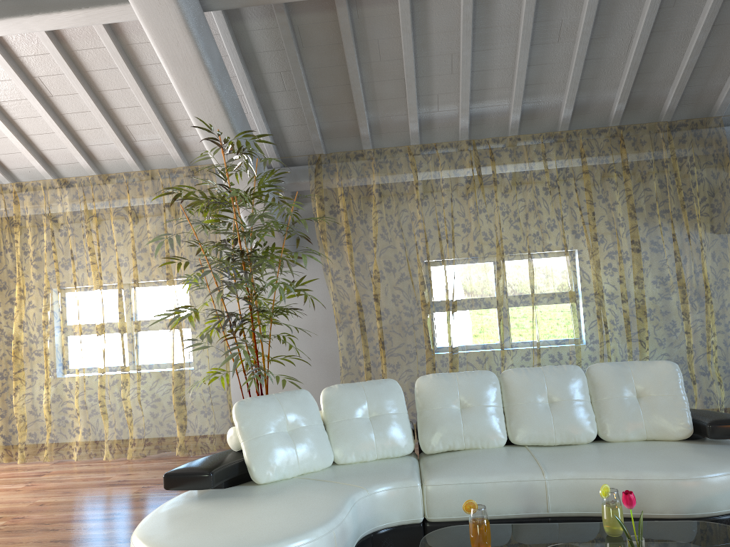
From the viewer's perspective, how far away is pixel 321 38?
183 inches

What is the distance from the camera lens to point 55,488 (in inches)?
187

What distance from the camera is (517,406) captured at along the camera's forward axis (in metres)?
3.46

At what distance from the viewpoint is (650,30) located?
455 cm

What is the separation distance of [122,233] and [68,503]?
1013 centimetres

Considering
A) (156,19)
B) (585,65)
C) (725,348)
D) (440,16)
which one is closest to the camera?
(156,19)

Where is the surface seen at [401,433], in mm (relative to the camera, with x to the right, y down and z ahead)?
(200, 873, 3450)

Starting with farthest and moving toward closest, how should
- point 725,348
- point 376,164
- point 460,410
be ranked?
1. point 376,164
2. point 725,348
3. point 460,410

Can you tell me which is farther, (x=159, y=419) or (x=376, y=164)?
(x=159, y=419)

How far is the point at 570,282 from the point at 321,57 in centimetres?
1717

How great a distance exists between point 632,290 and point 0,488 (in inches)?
355

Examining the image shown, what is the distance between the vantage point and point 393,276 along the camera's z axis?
11636 mm

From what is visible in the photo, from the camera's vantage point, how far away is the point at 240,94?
5.11 meters

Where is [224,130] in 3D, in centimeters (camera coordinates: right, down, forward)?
(-103, -105, 464)

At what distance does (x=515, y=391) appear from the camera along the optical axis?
11.5 ft

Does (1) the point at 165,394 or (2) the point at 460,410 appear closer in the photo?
(2) the point at 460,410

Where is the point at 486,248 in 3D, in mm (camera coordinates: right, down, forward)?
(2156, -449, 11216)

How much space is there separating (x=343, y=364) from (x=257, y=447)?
28.0 ft

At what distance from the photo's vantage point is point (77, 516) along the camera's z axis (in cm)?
403

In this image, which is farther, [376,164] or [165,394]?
[165,394]

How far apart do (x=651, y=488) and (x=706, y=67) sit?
361 centimetres

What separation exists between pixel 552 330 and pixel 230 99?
7710 mm

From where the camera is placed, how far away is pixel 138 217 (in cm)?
1357
